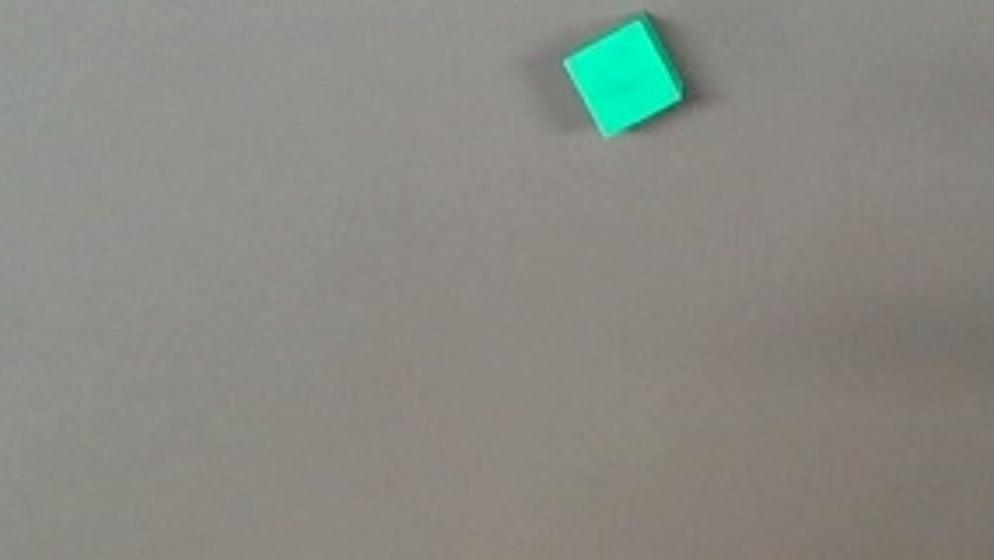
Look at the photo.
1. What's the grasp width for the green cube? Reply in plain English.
Something like 1.5 inches.
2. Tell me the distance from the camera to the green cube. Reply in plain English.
About 20.9 inches from the camera.
